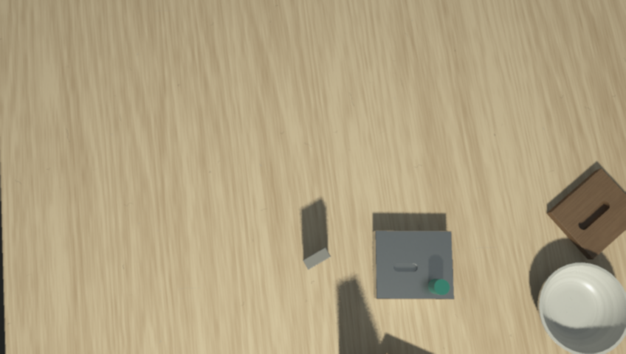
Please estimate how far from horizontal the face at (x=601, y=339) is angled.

Roughly 56 degrees.

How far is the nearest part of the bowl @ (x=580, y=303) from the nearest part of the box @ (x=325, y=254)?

Roughly 0.227 m.

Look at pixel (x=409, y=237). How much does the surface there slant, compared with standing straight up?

Roughly 90 degrees.

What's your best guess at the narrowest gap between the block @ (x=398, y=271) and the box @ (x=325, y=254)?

Roughly 0.050 m.

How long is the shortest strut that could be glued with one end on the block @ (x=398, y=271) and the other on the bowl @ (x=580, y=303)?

Roughly 0.088 m.

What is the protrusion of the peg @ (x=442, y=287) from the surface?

Roughly 0.028 m.

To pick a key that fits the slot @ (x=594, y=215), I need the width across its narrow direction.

Roughly 0.011 m.

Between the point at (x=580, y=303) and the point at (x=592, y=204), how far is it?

Roughly 0.112 m.

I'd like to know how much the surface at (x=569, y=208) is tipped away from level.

Roughly 0 degrees.

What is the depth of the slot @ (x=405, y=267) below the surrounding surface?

Roughly 0.005 m.

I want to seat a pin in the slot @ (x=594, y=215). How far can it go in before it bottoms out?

Roughly 0.009 m.

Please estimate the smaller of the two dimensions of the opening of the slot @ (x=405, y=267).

Roughly 0.009 m.

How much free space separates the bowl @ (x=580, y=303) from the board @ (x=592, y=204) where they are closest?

Roughly 0.015 m.

